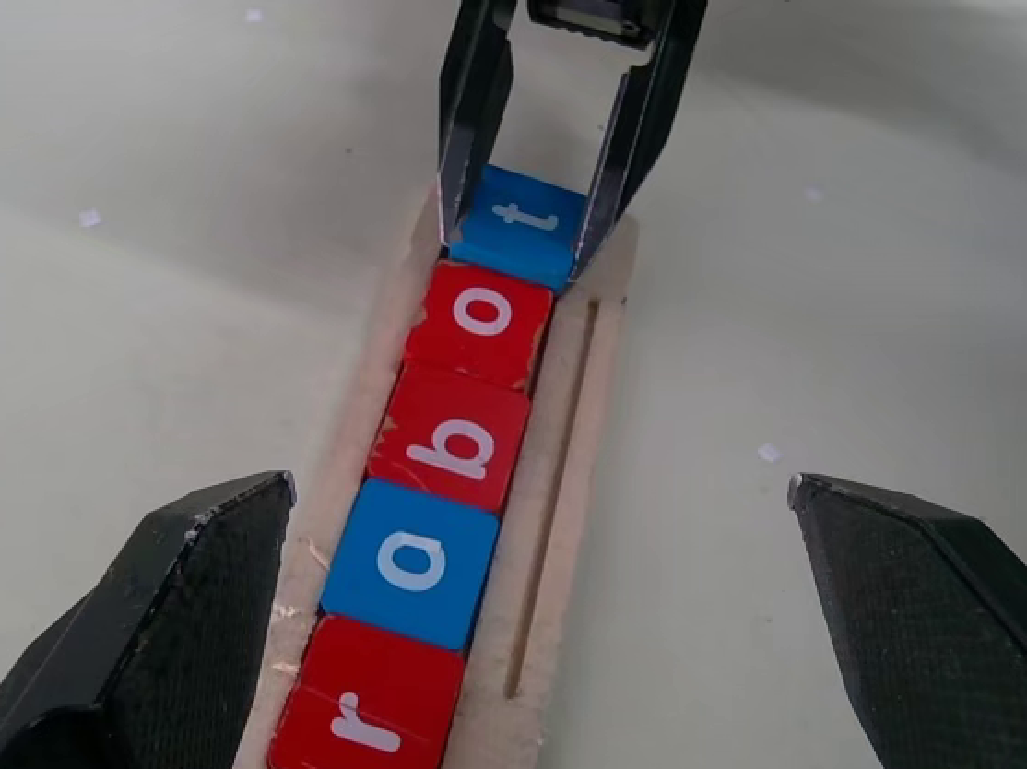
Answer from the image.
**Could you tell me whether the blue block at [413, 554] would fit into a gap 6.5 cm wide? Answer yes or no.**
yes

**i need the depth for the blue block at [413, 554]
Answer in centimeters.**
15.1

